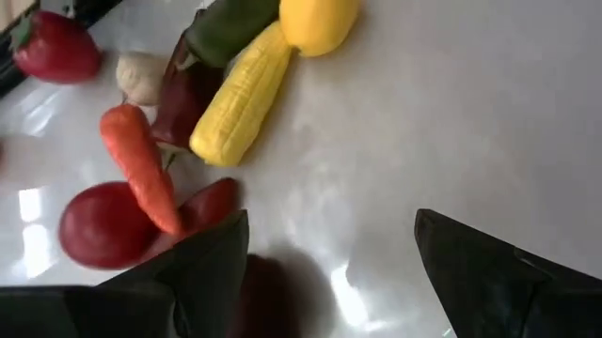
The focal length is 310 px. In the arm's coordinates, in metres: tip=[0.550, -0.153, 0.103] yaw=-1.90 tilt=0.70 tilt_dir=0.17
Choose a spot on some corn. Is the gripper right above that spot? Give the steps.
Corn: pixel (240, 94)
Where the gripper would land: (376, 235)
Offset right in the image ≈ -0.078 m
Offset up in the image ≈ 0.096 m
Image right, in the arm's axes = (cos(yaw), sin(yaw)) = (cos(-1.90), sin(-1.90)) = (-0.323, -0.946)
Image up, in the arm's axes = (-sin(yaw), cos(yaw)) = (0.946, -0.323)
Move = offset right × image right + offset up × image up = -0.078 × (-0.323, -0.946) + 0.096 × (0.946, -0.323) = (0.116, 0.043) m
Goal = tip + move = (0.550, -0.153) + (0.116, 0.043) = (0.666, -0.110) m
Distance to move = √(0.116² + 0.043²) = 0.124 m
Lined up (within 0.02 m)? 0.124 ≥ 0.02, so no
